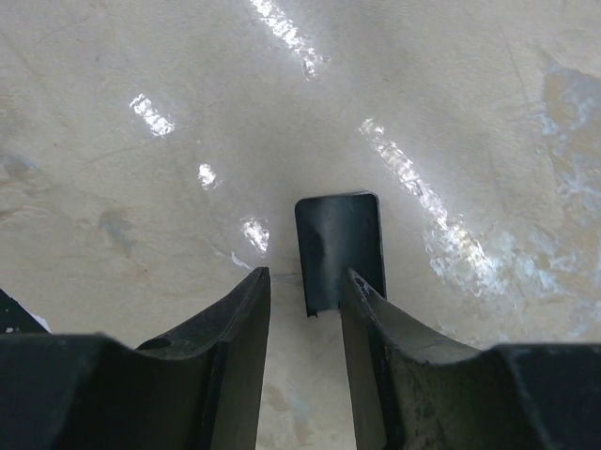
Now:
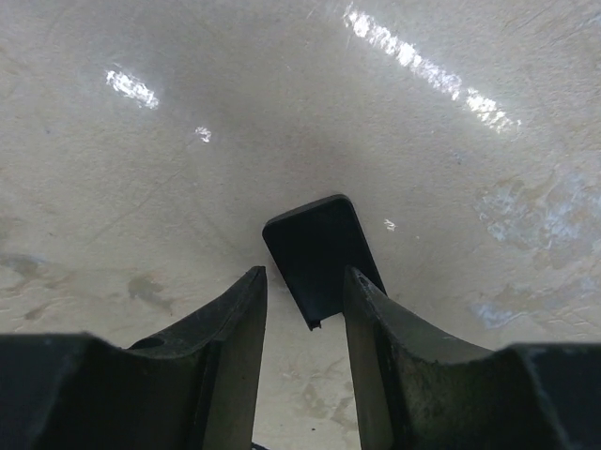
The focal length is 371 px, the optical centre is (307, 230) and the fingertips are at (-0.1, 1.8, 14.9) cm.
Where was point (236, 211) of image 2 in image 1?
[223, 176]
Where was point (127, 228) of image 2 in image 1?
[124, 161]
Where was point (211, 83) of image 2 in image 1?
[244, 66]
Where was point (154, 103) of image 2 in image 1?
[192, 66]
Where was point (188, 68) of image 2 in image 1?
[229, 49]
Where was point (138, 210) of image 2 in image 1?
[141, 148]
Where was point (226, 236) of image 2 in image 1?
[207, 196]
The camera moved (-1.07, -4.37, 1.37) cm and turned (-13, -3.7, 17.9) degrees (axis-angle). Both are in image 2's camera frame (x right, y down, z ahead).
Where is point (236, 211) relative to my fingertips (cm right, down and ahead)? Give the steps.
Same point in image 1: (223, 176)
Lens distortion: small
With the camera's turn undone = (223, 176) rotated by (13, 3.7, -17.9) degrees = (218, 115)
Parallax in y = 115 − 211 = -96 px
Pixels from centre = 115 − 230 = -115 px
Depth = (focal length × move down − pixels from centre × move ahead) / parallax = (371 × (-4.37) − (-115) × 1.37) / (-96) = (-1621.27 − (-157.55)) / (-96) = -1463.72 / (-96) = 15.2 cm
Right of the camera = (x − centre x) × depth / focal length = (236 − 307) × 15.2 / 371 = -2.9 cm
Down from the camera = (y − centre y) × depth / focal length = (211 − 230) × 15.2 / 371 = -0.8 cm
From the fingertips = (right, down, depth) − fingertips = (-2.9, -0.8, 15.2) − (-0.1, 1.8, 14.9) = (-2.8, -2.6, 0.3) cm
Between the fingers? no
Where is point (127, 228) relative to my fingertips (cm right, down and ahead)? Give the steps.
Same point in image 1: (124, 161)
Lens distortion: small
With the camera's turn undone = (124, 161) rotated by (13, 3.7, -17.9) degrees = (119, 133)
Parallax in y = 133 − 228 = -95 px
Pixels from centre = 133 − 230 = -97 px
Depth = (focal length × move down − pixels from centre × move ahead) / parallax = (371 × (-4.37) − (-97) × 1.37) / (-95) = (-1621.27 − (-132.89)) / (-95) = -1488.38 / (-95) = 15.7 cm
Right of the camera = (x − centre x) × depth / focal length = (127 − 307) × 15.7 / 371 = -7.6 cm
Down from the camera = (y − centre y) × depth / focal length = (228 − 230) × 15.7 / 371 = -0.1 cm
From the fingertips = (right, down, depth) − fingertips = (-7.6, -0.1, 15.7) − (-0.1, 1.8, 14.9) = (-7.5, -1.9, 0.8) cm
Between the fingers? no
